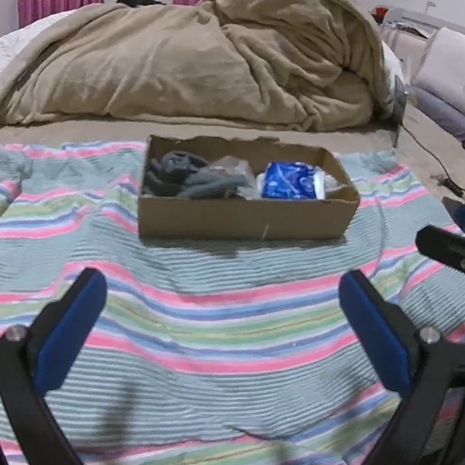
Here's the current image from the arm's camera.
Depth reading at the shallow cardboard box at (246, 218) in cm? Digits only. 31.1
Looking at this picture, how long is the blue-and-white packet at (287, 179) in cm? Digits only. 8.4
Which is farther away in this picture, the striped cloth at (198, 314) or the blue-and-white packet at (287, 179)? blue-and-white packet
